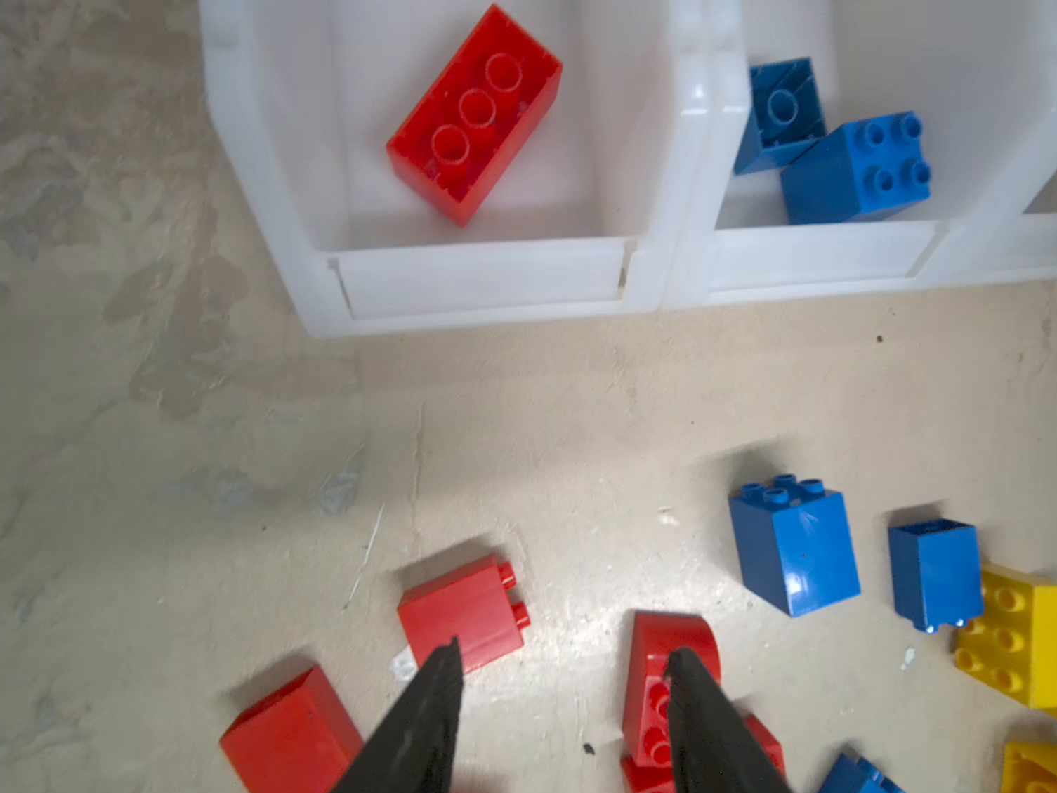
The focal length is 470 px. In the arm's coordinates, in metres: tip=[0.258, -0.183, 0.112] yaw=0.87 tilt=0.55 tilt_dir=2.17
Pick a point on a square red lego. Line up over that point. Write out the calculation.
Square red lego: pixel (472, 612)
Where the gripper would land: (522, 559)
Gap right in the image ~ -0.019 m
Gap up in the image ~ -0.015 m
Image right, in the arm's axes = (cos(yaw), sin(yaw)) = (cos(0.87), sin(0.87)) = (0.645, 0.764)
Image up, in the arm's axes = (-sin(yaw), cos(yaw)) = (-0.764, 0.645)
Move = gap right * image right + gap up * image up = -0.019 * (0.645, 0.764) + (-0.015) * (-0.764, 0.645) = (-0.001, -0.024) m
Target = tip + move = (0.258, -0.183) + (-0.001, -0.024) = (0.257, -0.207) m
Length of the move = sqrt((-0.001)**2 + (-0.024)**2) = 0.024 m
Lined up before moving (within 0.02 m)? 0.024 >= 0.02, so no
